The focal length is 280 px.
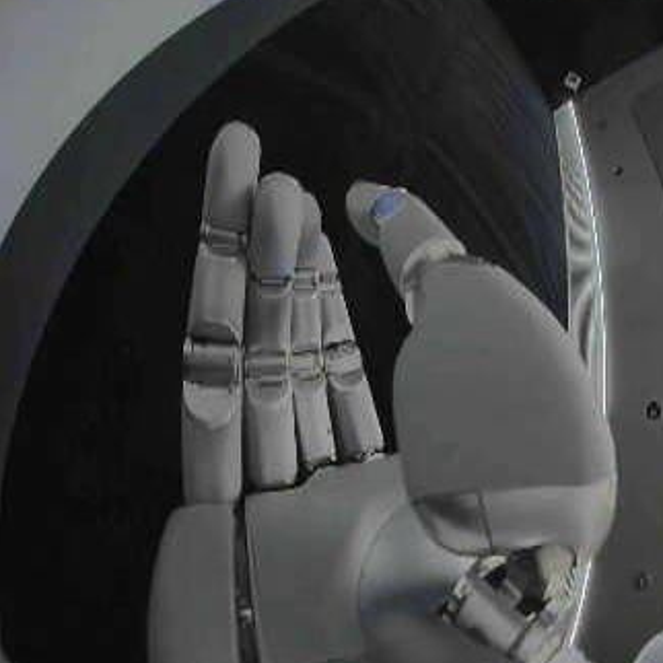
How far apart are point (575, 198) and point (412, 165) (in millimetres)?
1800

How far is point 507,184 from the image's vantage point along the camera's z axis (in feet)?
3.836

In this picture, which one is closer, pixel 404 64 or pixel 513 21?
pixel 404 64

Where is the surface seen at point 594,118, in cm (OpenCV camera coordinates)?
(227.3, -150.6, 142.1)

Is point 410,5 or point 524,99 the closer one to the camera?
point 410,5

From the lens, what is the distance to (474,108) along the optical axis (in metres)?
1.097

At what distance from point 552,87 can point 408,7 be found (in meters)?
2.232

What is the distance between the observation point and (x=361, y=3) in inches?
31.86

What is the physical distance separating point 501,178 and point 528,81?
1562mm

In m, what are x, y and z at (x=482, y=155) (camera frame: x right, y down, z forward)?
(0.703, -0.672, 1.080)

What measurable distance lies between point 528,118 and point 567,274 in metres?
1.013

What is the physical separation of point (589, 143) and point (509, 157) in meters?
1.281

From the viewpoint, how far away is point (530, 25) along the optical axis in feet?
4.780

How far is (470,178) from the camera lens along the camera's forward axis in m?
1.003

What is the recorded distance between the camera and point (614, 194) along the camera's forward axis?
1.158m

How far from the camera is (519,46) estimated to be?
5.549 feet

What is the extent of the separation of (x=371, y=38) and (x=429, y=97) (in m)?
0.312

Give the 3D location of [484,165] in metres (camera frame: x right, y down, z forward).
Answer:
(0.706, -0.625, 1.076)

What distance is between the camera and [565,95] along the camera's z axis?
1.771m

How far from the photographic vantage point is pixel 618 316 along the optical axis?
1.004 m

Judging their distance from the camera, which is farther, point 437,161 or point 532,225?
point 532,225
